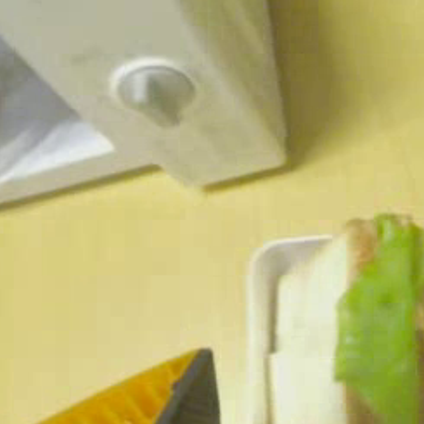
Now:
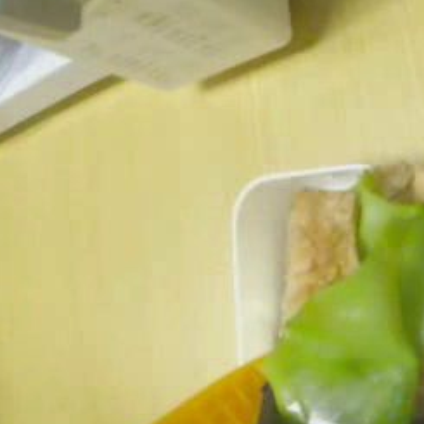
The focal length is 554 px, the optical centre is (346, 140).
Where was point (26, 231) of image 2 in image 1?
[14, 288]
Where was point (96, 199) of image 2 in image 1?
[94, 267]
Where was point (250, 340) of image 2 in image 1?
[251, 360]
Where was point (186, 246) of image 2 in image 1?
[179, 306]
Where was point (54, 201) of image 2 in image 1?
[49, 265]
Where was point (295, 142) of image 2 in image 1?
[277, 233]
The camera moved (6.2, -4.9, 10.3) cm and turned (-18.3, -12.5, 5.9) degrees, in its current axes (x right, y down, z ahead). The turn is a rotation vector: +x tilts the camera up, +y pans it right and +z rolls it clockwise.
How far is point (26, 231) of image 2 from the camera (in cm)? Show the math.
Same point in image 1: (14, 288)
Lens distortion: too large to triangulate
Depth ~ 34.6 cm
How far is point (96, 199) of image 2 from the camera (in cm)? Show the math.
Same point in image 1: (94, 267)
Lens distortion: too large to triangulate
Depth ~ 31.9 cm
